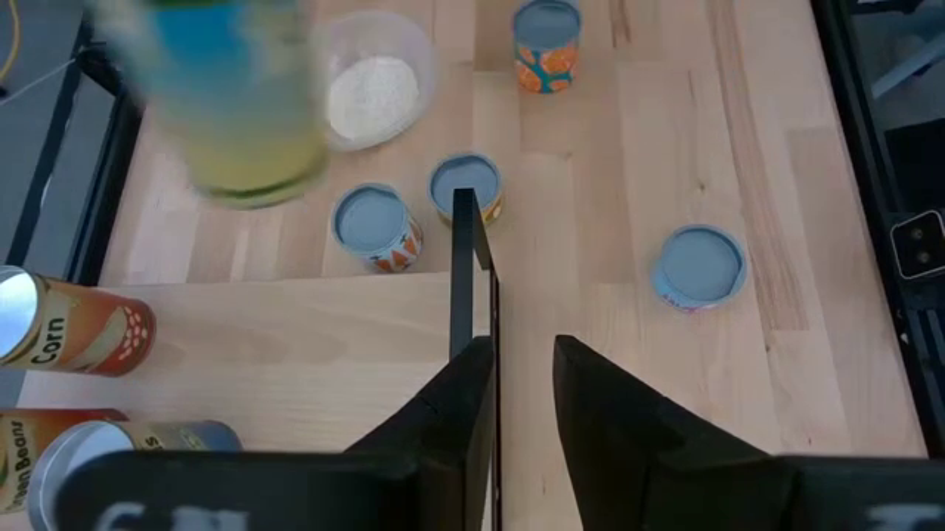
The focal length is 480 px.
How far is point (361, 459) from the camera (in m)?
0.035
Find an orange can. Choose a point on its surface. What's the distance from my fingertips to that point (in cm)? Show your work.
Where the fingertips would meet: at (521, 354), depth ≈ 11.0 cm
Orange can: at (77, 329), depth ≈ 33.2 cm
Forward = object depth − fingertip depth = 33.2 − 11.0 = 22.2 cm
Right of the fingertips ≈ -29.0 cm
Down from the fingertips ≈ 2.2 cm
Total distance = √(forward² + right² + down²) = √(22.2² + (-29.0)² + 2.2²) = 36.6 cm
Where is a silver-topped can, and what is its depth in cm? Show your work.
Pixel: (375, 227)
Edges: (345, 195), (413, 263)
Span in pixels = √((413 − 345)² + (263 − 195)²) = 96 px
Physical span ≈ 8.0 cm
Distance from the camera = focal length × physical span ÷ span in pixels = 480 × 8.0 ÷ 96 = 40.0 cm
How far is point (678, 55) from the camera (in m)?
0.462
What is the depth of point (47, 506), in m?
0.268
